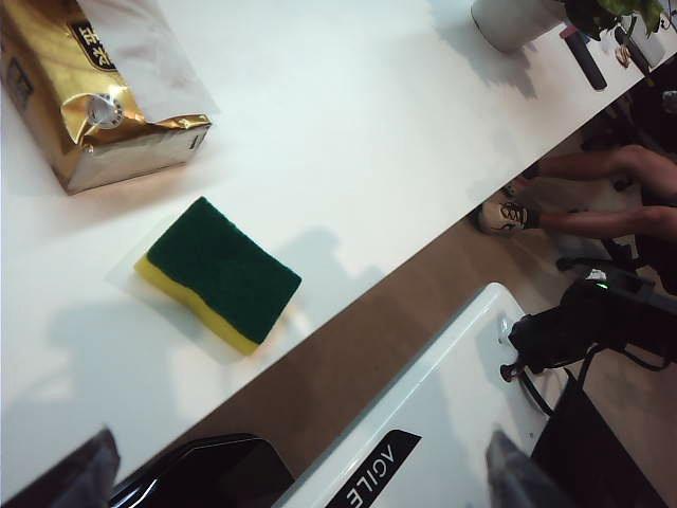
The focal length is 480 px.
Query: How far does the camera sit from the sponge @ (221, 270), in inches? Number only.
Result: 13.8
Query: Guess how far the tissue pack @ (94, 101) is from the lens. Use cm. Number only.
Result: 30.5
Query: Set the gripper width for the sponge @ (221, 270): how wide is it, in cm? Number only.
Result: 6.8
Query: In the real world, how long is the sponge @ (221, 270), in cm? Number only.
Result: 10.0
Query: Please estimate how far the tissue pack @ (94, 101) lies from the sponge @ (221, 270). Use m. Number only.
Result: 0.136
